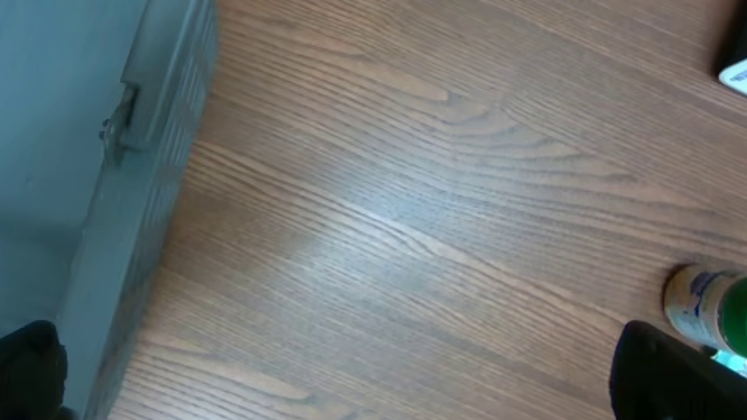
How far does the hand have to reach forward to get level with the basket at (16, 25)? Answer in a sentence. Looking down the gripper's axis, the fingertips are behind the basket at (16, 25) by 14 in.
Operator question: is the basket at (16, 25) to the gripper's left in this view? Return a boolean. True
